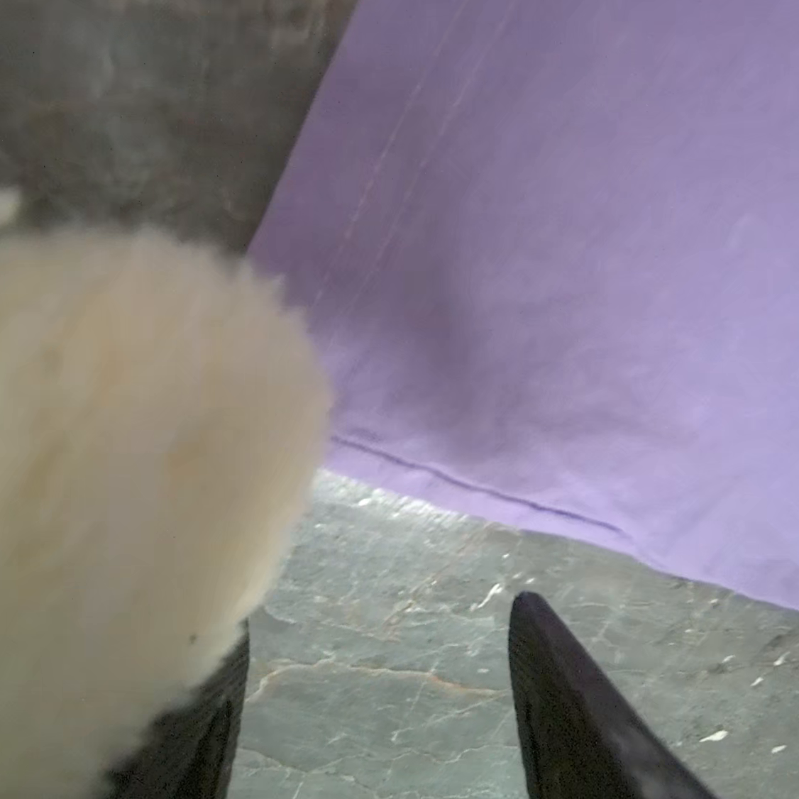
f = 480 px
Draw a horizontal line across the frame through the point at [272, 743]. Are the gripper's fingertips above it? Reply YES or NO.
YES.
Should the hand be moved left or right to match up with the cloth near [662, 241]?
right
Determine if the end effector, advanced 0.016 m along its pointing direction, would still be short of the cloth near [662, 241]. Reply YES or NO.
YES.
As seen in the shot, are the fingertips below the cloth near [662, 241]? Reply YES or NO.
YES.
